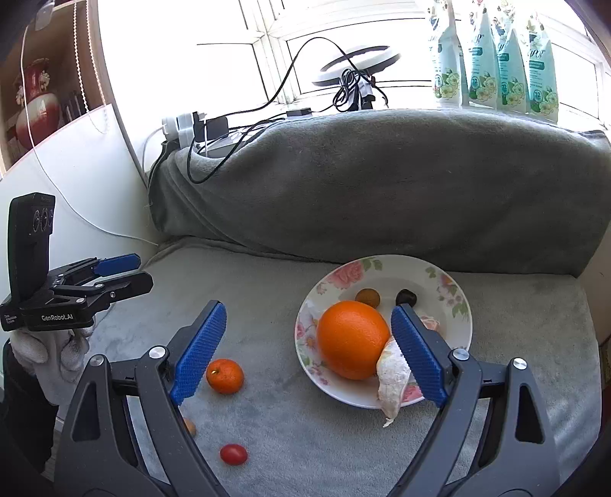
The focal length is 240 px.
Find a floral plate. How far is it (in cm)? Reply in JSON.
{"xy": [442, 301], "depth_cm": 21.3}
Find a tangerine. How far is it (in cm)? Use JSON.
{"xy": [353, 333], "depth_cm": 17.3}
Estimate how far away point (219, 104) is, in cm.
64.9
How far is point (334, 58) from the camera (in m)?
0.503
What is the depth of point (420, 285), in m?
0.240
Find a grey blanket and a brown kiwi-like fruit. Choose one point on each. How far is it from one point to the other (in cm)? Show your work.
Grey blanket: at (459, 190), depth ≈ 19.8 cm
Brown kiwi-like fruit: at (367, 296), depth ≈ 24.4 cm
Difference in the image plane ≈ 14.1 cm
Depth difference = 24.4 − 19.8 = 4.6 cm
Distance = √(difference in the image plane² + depth difference²) = √(14.1² + 4.6²) = 14.8 cm
